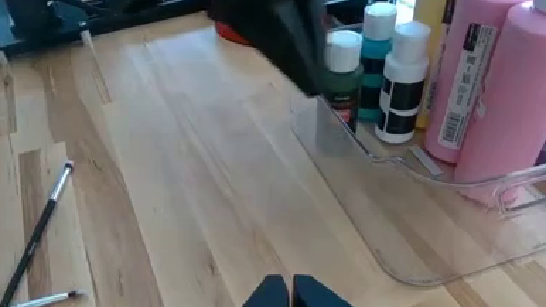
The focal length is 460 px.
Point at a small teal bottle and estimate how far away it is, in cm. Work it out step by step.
Pixel: (378, 27)
Edge pixels: (369, 122), (381, 2)
Size in pixels = √((381 - 369)² + (122 - 2)²) = 121 px
Actual size ≈ 10.5 cm
Depth = focal length × actual size / size in pixels = 460 × 10.5 / 121 = 39.9 cm
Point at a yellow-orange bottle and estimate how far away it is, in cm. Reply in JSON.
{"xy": [434, 0], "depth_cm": 34.5}
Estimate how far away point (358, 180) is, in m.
0.386
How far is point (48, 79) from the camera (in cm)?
53.8
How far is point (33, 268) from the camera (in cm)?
34.4
